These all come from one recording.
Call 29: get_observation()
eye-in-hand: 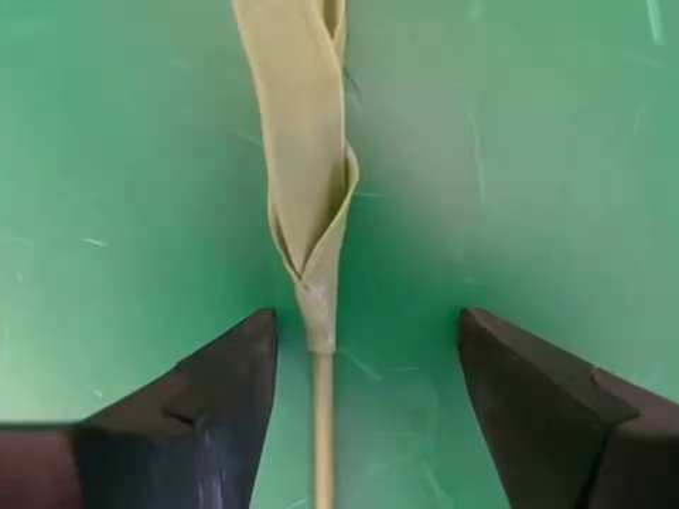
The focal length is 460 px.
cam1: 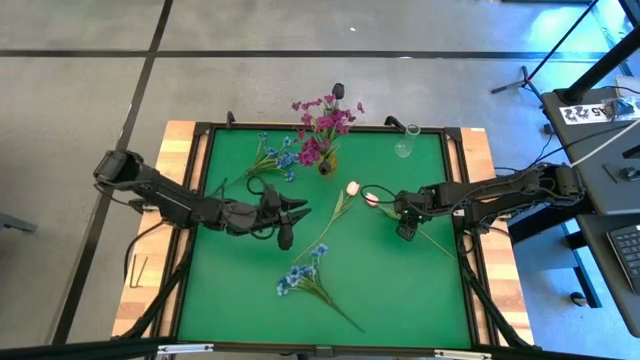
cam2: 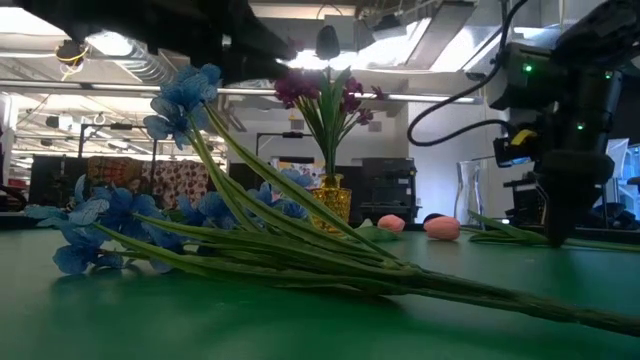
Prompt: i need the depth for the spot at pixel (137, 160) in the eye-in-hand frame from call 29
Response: The distance from the camera to the spot at pixel (137, 160) in the eye-in-hand frame from call 29 comes out to 10.8 cm.

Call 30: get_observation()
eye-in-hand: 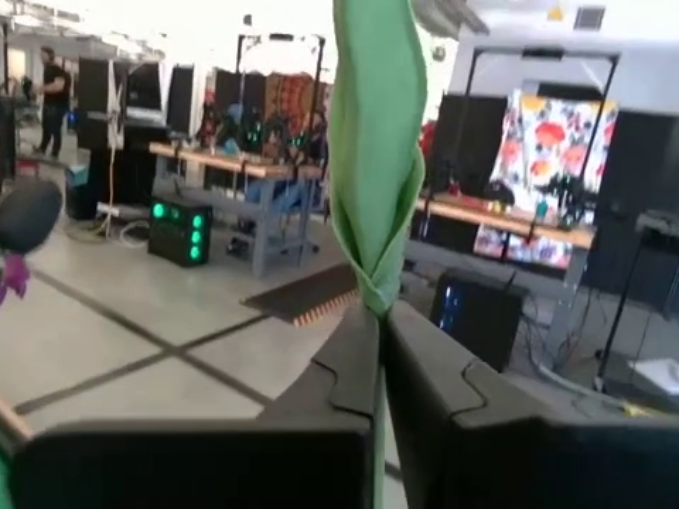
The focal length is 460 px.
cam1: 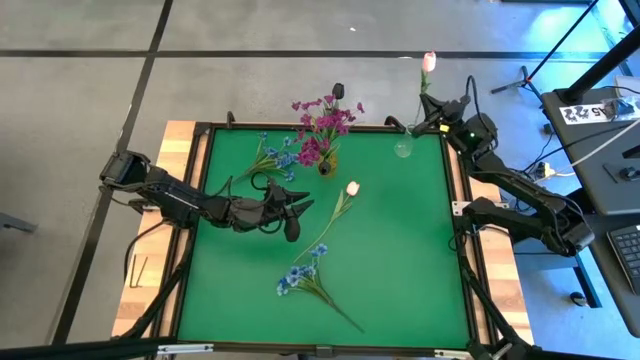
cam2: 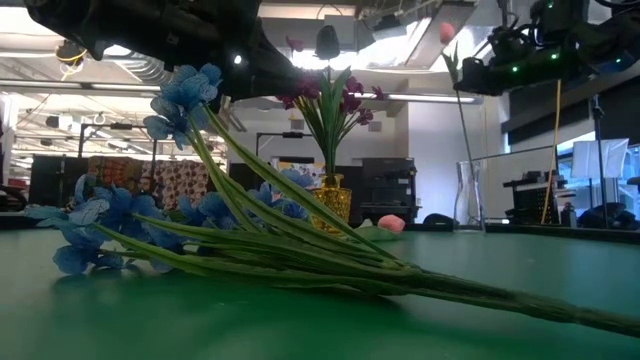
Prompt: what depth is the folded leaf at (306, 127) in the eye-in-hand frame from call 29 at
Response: The depth of the folded leaf at (306, 127) in the eye-in-hand frame from call 29 is 9.5 cm.

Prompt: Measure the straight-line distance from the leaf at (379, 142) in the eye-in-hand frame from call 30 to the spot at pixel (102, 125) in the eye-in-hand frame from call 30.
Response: The distance separating the leaf at (379, 142) in the eye-in-hand frame from call 30 and the spot at pixel (102, 125) in the eye-in-hand frame from call 30 is roughly 420.6 cm.

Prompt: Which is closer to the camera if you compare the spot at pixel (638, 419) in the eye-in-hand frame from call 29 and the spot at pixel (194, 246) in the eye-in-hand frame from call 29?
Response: Of the spot at pixel (638, 419) in the eye-in-hand frame from call 29 and the spot at pixel (194, 246) in the eye-in-hand frame from call 29, nearest the camera position is the spot at pixel (638, 419) in the eye-in-hand frame from call 29.

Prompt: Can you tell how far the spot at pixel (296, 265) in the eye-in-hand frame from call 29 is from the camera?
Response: From the lens, the spot at pixel (296, 265) in the eye-in-hand frame from call 29 is about 9.9 cm away.

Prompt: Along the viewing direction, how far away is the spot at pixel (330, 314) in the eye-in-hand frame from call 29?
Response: The camera sees the spot at pixel (330, 314) in the eye-in-hand frame from call 29 at a depth of 10.7 cm.

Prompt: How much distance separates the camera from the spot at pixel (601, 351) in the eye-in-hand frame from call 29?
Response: The estimated depth of the spot at pixel (601, 351) in the eye-in-hand frame from call 29 from the camera is 11.5 cm.

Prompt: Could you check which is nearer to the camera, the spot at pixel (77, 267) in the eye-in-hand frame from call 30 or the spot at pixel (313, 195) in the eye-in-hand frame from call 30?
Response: In the depth comparison of the spot at pixel (77, 267) in the eye-in-hand frame from call 30 and the spot at pixel (313, 195) in the eye-in-hand frame from call 30, the closer one is the spot at pixel (77, 267) in the eye-in-hand frame from call 30.

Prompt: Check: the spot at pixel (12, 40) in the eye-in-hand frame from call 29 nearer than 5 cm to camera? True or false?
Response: False.

